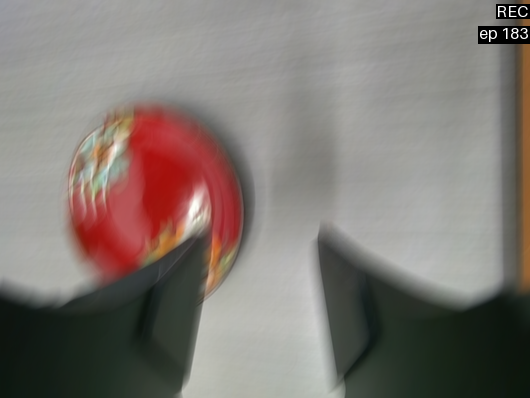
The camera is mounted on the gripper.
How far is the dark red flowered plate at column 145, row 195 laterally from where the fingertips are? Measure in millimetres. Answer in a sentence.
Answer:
In the left-right direction, the dark red flowered plate at column 145, row 195 is displaced from the claw by 96 millimeters to the left.
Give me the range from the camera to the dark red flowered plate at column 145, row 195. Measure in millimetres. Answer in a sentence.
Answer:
In this image, the depth of the dark red flowered plate at column 145, row 195 is roughly 262 millimeters.
